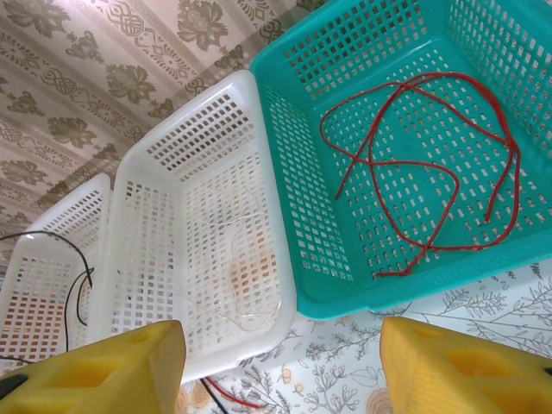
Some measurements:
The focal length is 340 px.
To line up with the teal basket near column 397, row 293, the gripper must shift right.
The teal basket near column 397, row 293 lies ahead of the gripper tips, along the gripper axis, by 11.0 cm.
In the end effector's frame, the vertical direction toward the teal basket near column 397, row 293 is down.
